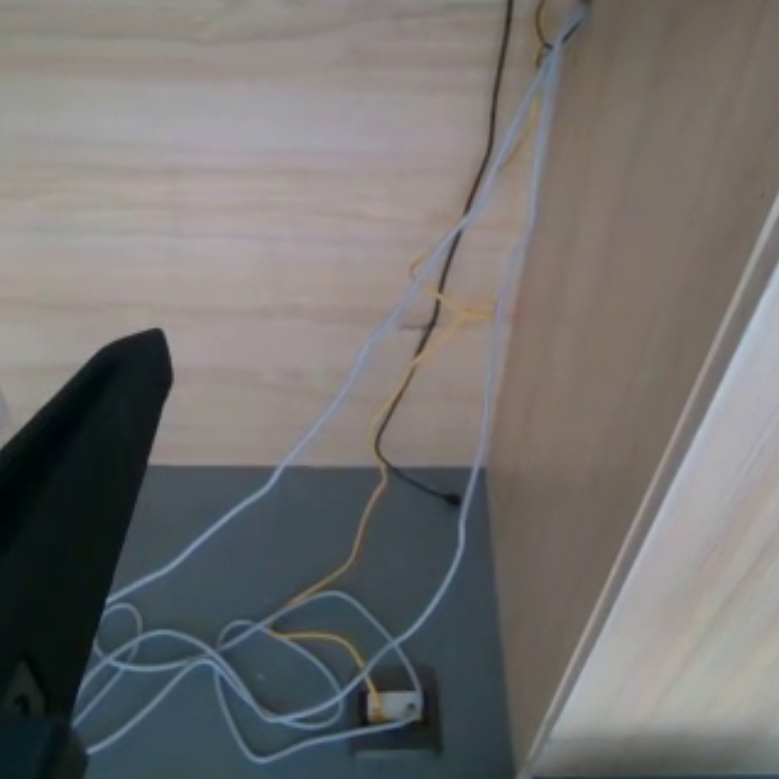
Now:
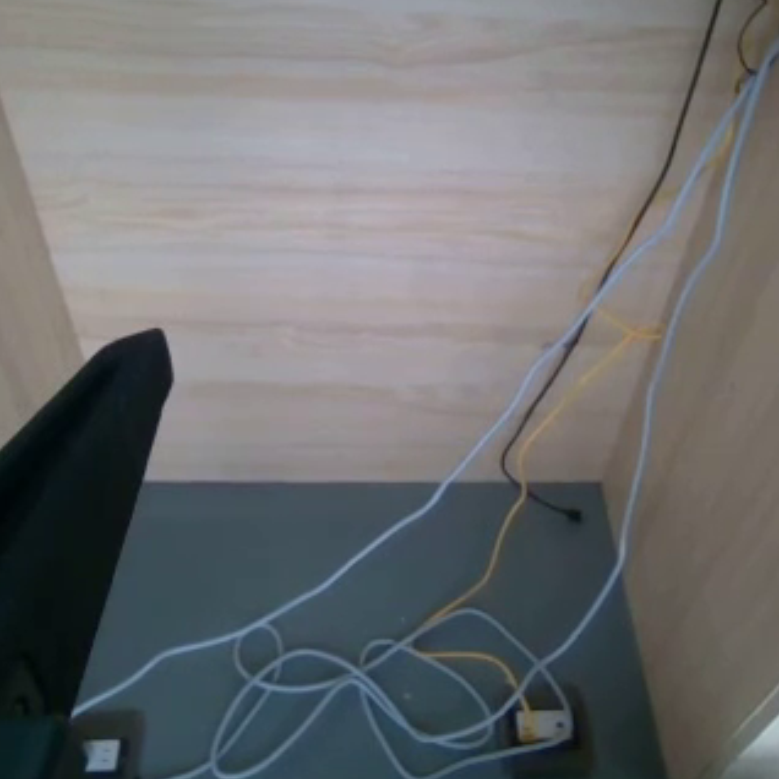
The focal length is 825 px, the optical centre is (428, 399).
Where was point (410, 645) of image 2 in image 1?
[268, 626]
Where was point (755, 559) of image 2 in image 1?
[561, 539]
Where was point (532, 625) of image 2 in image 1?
[395, 608]
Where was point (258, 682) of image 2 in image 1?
[112, 661]
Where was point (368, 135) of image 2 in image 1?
[188, 115]
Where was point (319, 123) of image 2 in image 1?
[137, 102]
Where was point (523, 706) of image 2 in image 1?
[369, 687]
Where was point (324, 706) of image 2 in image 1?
[174, 685]
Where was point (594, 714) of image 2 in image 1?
[444, 694]
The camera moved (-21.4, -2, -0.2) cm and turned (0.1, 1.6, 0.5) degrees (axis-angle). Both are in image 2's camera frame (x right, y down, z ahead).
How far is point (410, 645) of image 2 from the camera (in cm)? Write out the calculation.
Match in image 1: (268, 626)
Lens distortion: small
Corrected for the turn = (268, 626) rotated by (-0.1, -1.6, -0.5) degrees = (246, 630)
Parallax in x = 246 − 410 = -164 px
Pixels from centre = 246 − 428 = -182 px
Depth = (focal length × move right − pixels from centre × move ahead) ÷ parallax = (825 × (-21.4) − (-182) × (-0.2)) ÷ (-164) = (-17655 − 36.4) ÷ (-164) = -17691.4 ÷ (-164) = 107.9 cm
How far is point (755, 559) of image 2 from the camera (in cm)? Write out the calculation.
Match in image 1: (561, 539)
Lens distortion: small
Corrected for the turn = (561, 539) rotated by (-0.1, -1.6, -0.5) degrees = (539, 539)
Parallax in x = 539 − 755 = -216 px
Pixels from centre = 539 − 428 = 111 px
Depth = (focal length × move right − pixels from centre × move ahead) ÷ parallax = (825 × (-21.4) − 111 × (-0.2)) ÷ (-216) = (-17655 − (-22.2)) ÷ (-216) = -17632.8 ÷ (-216) = 81.6 cm
